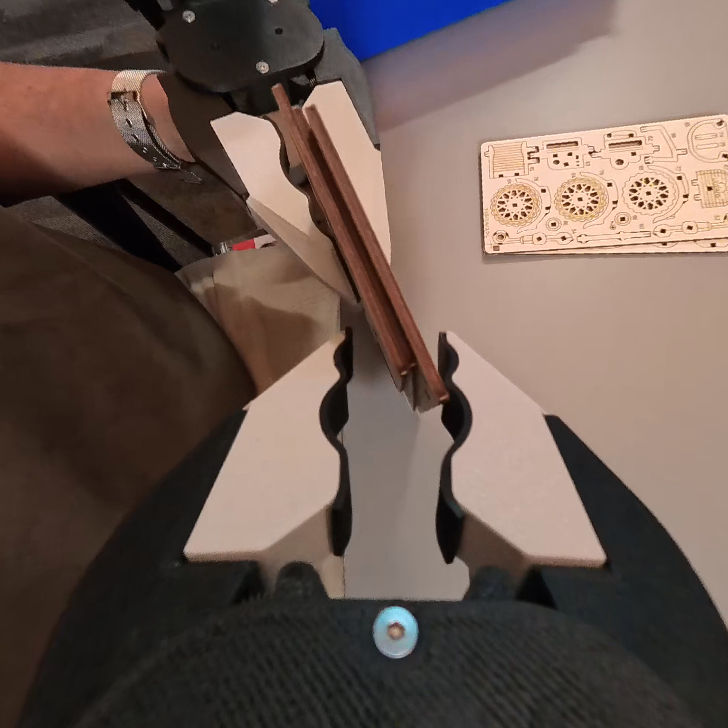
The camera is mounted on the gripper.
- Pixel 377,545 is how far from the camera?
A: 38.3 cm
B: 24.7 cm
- B: 24.7 cm
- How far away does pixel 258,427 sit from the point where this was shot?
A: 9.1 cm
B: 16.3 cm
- A: 9.1 cm
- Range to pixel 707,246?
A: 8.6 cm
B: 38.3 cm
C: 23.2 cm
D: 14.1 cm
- C: 23.2 cm
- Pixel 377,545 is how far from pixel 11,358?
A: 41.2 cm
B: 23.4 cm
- B: 23.4 cm
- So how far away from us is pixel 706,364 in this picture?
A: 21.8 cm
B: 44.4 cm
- A: 21.8 cm
